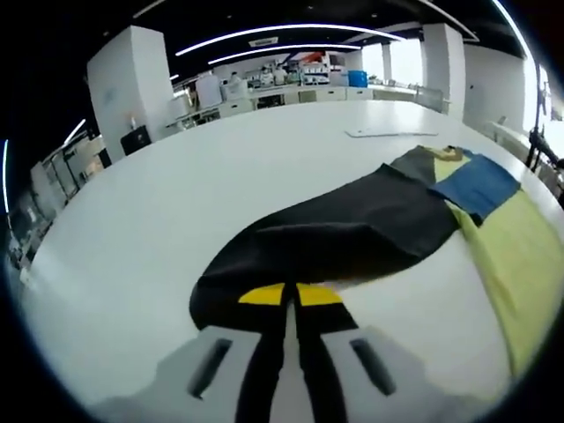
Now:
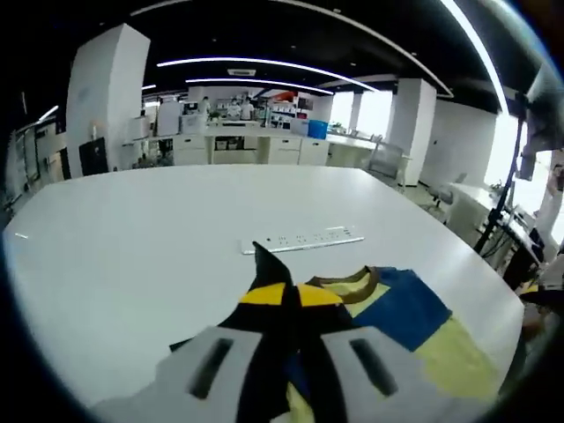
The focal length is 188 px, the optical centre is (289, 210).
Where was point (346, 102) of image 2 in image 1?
[376, 55]
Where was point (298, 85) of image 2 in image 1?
[323, 44]
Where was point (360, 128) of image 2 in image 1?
[396, 78]
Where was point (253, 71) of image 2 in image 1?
[275, 39]
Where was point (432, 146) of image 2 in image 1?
[469, 91]
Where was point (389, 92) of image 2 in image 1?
[417, 40]
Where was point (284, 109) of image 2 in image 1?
[315, 70]
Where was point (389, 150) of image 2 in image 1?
[429, 94]
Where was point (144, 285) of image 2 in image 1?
[265, 167]
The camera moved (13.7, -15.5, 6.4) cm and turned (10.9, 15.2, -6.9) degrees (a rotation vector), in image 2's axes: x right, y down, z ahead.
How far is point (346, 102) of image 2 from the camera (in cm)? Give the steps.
In image 1: (376, 55)
Lens distortion: too large to triangulate
Depth by eye ≈ 514.7 cm
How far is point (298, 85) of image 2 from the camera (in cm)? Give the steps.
In image 1: (323, 44)
Lens distortion: too large to triangulate
Depth by eye ≈ 501.4 cm
